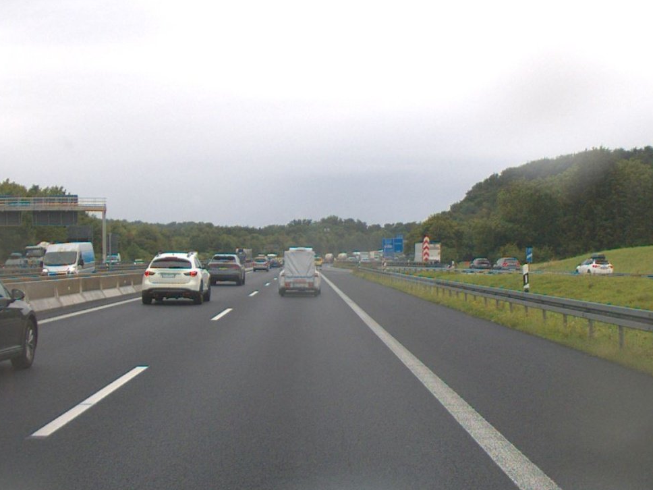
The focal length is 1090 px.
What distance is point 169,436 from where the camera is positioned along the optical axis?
31.1 feet

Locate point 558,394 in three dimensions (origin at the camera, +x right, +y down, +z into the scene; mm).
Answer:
(2668, 1635, 12465)

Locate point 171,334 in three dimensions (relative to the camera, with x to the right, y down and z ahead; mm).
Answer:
(-3091, 1700, 21771)

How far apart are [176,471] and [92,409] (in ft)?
10.9

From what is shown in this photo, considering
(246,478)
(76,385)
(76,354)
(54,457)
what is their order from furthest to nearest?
(76,354) > (76,385) > (54,457) > (246,478)

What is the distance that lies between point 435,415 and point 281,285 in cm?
3379

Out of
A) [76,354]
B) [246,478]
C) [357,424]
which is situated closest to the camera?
[246,478]

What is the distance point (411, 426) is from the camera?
10.1 meters

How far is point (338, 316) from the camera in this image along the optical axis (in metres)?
29.1

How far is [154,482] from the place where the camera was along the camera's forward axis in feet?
24.6

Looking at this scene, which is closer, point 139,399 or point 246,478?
point 246,478

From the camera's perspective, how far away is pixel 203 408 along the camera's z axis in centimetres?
1116

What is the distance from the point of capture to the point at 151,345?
62.8 ft

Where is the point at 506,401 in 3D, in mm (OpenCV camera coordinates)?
(2001, 1649, 12041)

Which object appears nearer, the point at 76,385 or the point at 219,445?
the point at 219,445

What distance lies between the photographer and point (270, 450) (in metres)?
8.76

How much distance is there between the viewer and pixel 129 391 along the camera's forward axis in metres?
12.6

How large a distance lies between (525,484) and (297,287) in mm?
36612

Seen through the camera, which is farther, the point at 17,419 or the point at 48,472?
the point at 17,419

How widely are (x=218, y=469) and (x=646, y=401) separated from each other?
5818 mm

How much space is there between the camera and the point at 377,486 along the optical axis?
7.44 metres

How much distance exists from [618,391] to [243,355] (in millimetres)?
6594

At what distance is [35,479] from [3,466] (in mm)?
674
